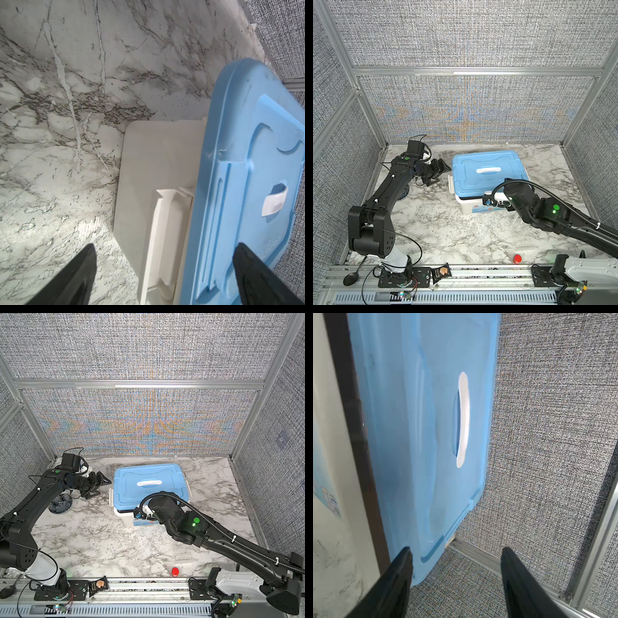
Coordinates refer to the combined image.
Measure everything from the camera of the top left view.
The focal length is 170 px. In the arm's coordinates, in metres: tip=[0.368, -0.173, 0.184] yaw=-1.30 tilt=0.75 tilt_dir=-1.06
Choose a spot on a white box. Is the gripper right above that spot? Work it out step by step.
White box: at (150, 158)
Spot straight below the gripper: (69, 167)
Offset right in the picture ~ 0.069 m
Offset up in the picture ~ 0.015 m
Picture right, in the arm's axes = (cos(yaw), sin(yaw)) = (cos(-1.30), sin(-1.30)) = (0.267, -0.964)
Picture up, in the arm's axes = (-sin(yaw), cos(yaw)) = (0.964, 0.267)
Move = offset right * picture right + offset up * picture up = 0.069 * (0.267, -0.964) + 0.015 * (0.964, 0.267) = (0.033, -0.063) m
Goal = tip + move = (0.368, -0.173) + (0.033, -0.063) = (0.401, -0.236) m
Distance to move = sqrt(0.033**2 + (-0.063)**2) = 0.071 m
Lined up (within 0.02 m)? 0.071 >= 0.02, so no
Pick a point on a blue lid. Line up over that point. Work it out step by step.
Blue lid: at (256, 158)
Spot straight below the gripper: (69, 167)
Offset right in the picture ~ 0.102 m
Offset up in the picture ~ 0.032 m
Picture right, in the arm's axes = (cos(yaw), sin(yaw)) = (cos(-1.30), sin(-1.30)) = (0.267, -0.964)
Picture up, in the arm's axes = (-sin(yaw), cos(yaw)) = (0.964, 0.267)
Move = offset right * picture right + offset up * picture up = 0.102 * (0.267, -0.964) + 0.032 * (0.964, 0.267) = (0.058, -0.090) m
Goal = tip + move = (0.368, -0.173) + (0.058, -0.090) = (0.426, -0.263) m
Distance to move = sqrt(0.058**2 + (-0.090)**2) = 0.107 m
Lined up already (within 0.02 m)? 0.107 >= 0.02, so no
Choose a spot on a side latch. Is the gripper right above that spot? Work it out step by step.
Side latch: at (166, 224)
Spot straight below the gripper: (69, 167)
Offset right in the picture ~ 0.040 m
Offset up in the picture ~ -0.024 m
Picture right, in the arm's axes = (cos(yaw), sin(yaw)) = (cos(-1.30), sin(-1.30)) = (0.267, -0.964)
Picture up, in the arm's axes = (-sin(yaw), cos(yaw)) = (0.964, 0.267)
Move = offset right * picture right + offset up * picture up = 0.040 * (0.267, -0.964) + (-0.024) * (0.964, 0.267) = (-0.012, -0.045) m
Goal = tip + move = (0.368, -0.173) + (-0.012, -0.045) = (0.356, -0.218) m
Distance to move = sqrt((-0.012)**2 + (-0.045)**2) = 0.047 m
Lined up (within 0.02 m)? 0.047 >= 0.02, so no
